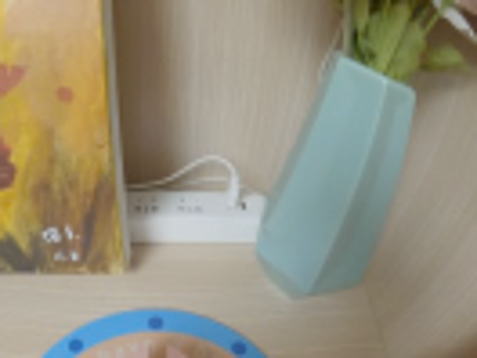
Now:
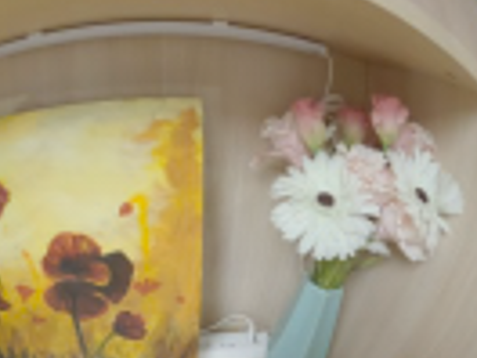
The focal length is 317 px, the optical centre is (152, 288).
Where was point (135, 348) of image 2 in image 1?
[5, 205]
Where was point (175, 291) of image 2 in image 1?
[52, 79]
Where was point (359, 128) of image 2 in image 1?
out of view
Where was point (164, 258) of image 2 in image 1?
[28, 22]
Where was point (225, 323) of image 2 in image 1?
[188, 174]
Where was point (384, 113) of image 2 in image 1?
out of view
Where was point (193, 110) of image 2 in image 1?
out of view
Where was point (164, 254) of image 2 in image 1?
[28, 17]
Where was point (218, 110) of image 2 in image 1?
out of view
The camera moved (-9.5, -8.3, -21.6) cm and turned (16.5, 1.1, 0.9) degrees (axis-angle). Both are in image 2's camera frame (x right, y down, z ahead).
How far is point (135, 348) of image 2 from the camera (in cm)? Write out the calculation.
Match in image 1: (5, 205)
Lens distortion: too large to triangulate
Estimated depth: about 44.7 cm
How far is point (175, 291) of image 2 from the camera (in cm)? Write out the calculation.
Match in image 1: (52, 79)
Lens distortion: too large to triangulate
Estimated depth: about 40.3 cm
